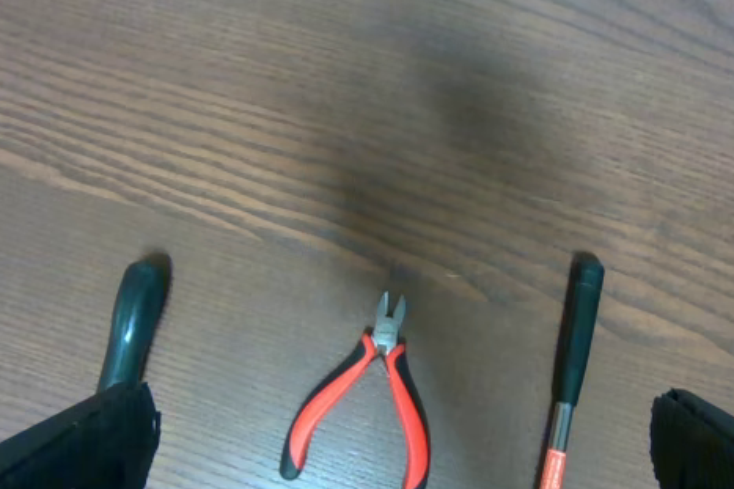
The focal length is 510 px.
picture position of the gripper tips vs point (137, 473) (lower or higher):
higher
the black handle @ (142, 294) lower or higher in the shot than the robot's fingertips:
higher
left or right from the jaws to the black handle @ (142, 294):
left
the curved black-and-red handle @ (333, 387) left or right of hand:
left
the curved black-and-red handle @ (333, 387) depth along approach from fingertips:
5.3 inches
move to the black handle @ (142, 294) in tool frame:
5.4 inches left; 2.9 inches down; 6.1 inches forward
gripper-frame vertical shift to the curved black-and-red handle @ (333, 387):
4.7 inches down
